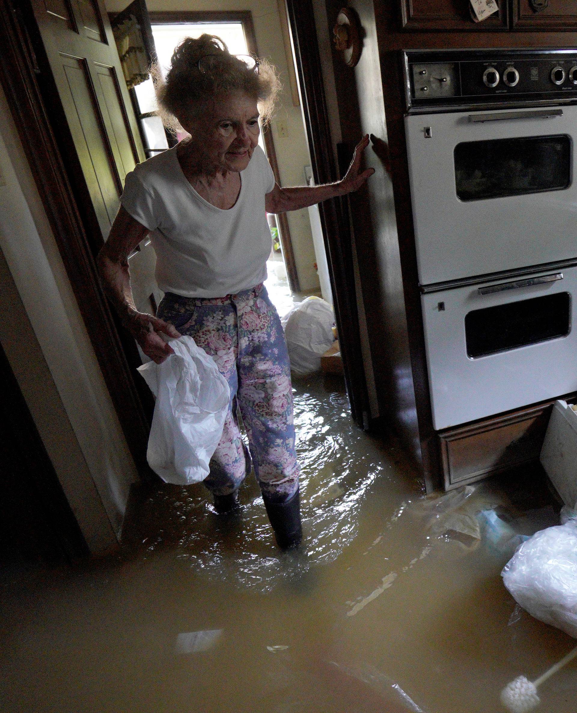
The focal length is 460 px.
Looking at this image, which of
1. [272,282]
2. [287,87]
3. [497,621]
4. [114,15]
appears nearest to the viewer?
[497,621]

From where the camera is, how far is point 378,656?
1.14m

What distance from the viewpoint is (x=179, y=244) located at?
1193 mm

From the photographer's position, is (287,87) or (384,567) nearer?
(384,567)

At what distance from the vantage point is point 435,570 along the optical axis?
1.35 metres

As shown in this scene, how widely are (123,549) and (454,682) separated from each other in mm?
1113

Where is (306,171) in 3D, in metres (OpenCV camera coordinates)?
(0.16, -1.65, 4.09)

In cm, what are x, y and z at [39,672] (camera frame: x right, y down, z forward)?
(-67, 85, 124)

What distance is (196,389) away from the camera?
120 cm

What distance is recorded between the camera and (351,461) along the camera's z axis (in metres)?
1.92

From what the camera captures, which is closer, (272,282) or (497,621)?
(497,621)

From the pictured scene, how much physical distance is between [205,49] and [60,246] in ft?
2.72

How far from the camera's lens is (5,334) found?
4.31 ft

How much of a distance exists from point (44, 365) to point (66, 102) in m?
0.87

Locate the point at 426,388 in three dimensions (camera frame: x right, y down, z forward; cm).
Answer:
(45, 11, 151)

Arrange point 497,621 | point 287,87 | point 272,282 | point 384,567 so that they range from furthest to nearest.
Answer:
point 272,282
point 287,87
point 384,567
point 497,621

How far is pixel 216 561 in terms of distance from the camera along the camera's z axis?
1.52 meters

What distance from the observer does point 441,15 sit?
1.22 metres

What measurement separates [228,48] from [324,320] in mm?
1709

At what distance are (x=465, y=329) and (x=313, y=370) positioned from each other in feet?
4.53

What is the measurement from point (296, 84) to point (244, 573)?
13.8ft

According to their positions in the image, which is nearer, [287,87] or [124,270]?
[124,270]

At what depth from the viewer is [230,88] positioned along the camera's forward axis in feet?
3.56
